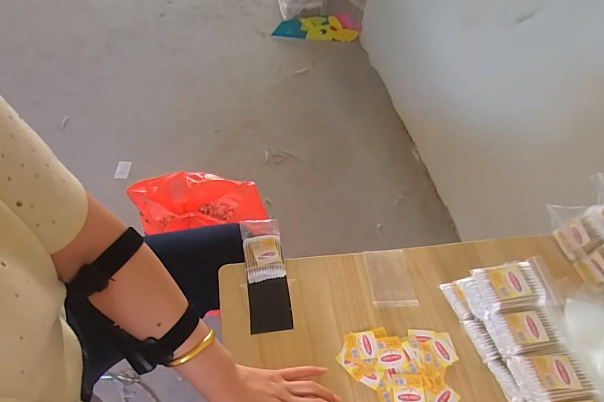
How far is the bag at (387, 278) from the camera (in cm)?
57.8
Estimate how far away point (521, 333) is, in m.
0.457
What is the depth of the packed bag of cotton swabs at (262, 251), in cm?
59.8
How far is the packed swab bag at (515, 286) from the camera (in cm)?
48.7
